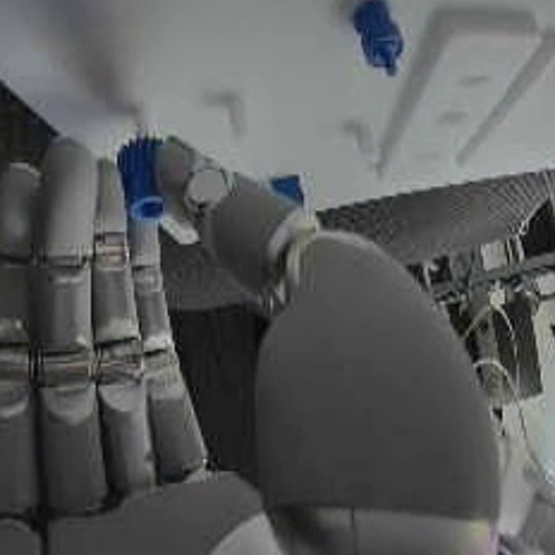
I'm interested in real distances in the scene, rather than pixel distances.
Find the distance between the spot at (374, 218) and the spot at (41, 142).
Approximately 297 millimetres.
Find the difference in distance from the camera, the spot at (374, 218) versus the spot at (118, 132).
Approximately 204 millimetres.
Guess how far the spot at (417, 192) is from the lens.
Approximately 280 millimetres.
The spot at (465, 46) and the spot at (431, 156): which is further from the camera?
The spot at (431, 156).
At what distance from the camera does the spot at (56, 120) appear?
Approximately 105 millimetres.
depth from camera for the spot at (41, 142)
Approximately 119 millimetres.
